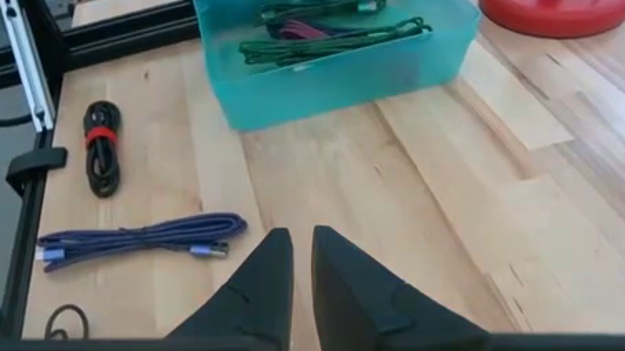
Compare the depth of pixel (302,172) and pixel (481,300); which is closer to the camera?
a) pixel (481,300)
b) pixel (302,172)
a)
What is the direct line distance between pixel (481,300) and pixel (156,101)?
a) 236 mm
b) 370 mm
b)
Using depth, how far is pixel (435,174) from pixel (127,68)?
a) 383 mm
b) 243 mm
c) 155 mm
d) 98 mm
a)
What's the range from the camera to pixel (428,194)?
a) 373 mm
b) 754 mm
a)
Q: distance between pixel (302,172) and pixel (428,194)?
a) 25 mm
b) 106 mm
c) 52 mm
b)
